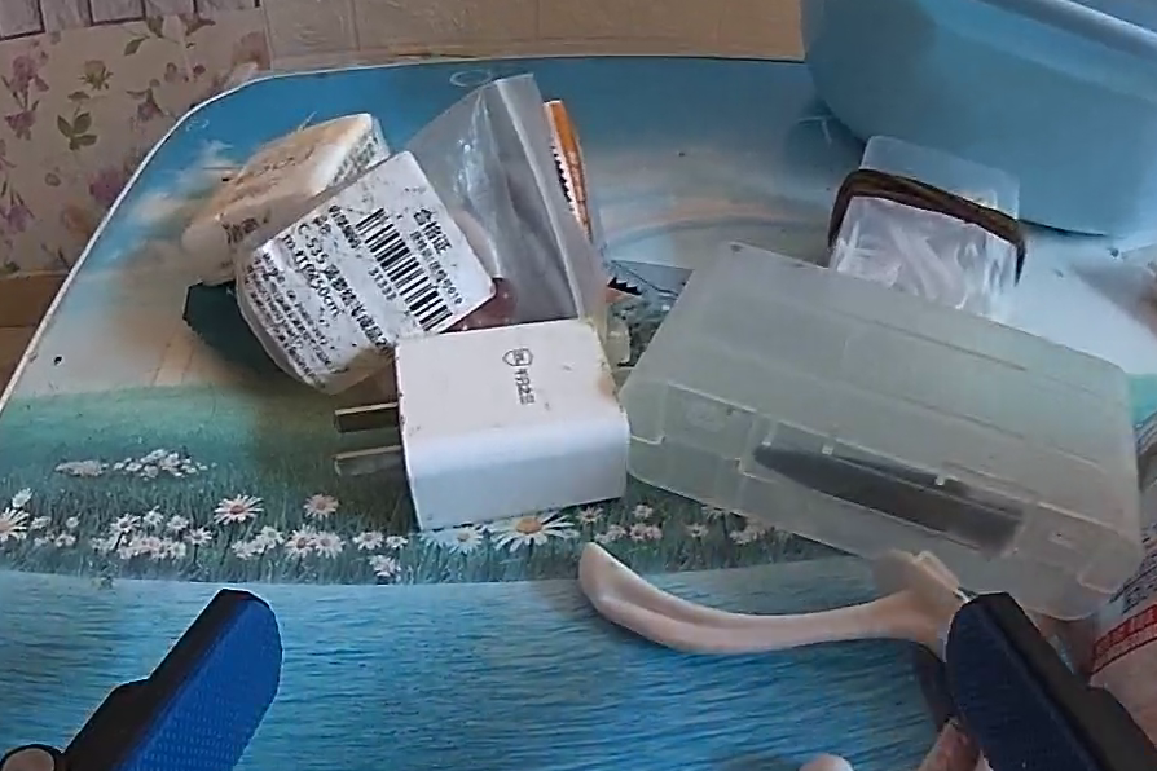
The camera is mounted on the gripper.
**Which half of the picture (right or left) would you mask so that the labelled packet near column 379, row 265 stays visible?**
right

**If the items were listed from top to bottom as they appear in the image, would the labelled packet near column 379, row 265 come after the white charger?**
no

